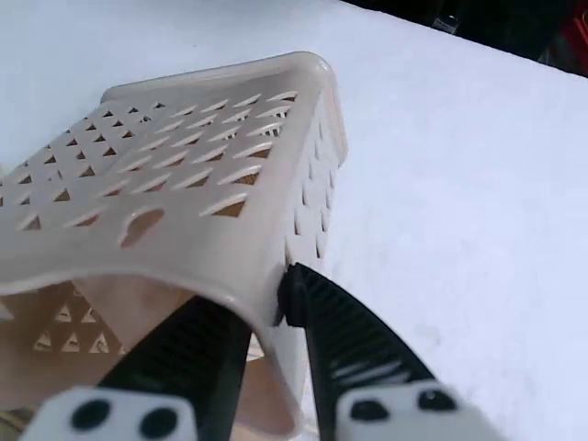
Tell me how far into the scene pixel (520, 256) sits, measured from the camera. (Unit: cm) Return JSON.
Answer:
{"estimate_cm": 29.3}
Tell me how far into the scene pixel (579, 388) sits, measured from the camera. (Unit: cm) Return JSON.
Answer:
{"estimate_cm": 26.8}
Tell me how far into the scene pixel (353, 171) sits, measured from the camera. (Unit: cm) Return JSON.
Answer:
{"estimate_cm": 30.6}
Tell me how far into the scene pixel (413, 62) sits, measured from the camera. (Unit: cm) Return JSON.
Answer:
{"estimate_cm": 34.0}
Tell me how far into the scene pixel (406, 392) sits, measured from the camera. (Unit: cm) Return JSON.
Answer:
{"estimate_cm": 7.9}
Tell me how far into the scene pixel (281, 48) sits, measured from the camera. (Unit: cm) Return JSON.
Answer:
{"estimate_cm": 34.0}
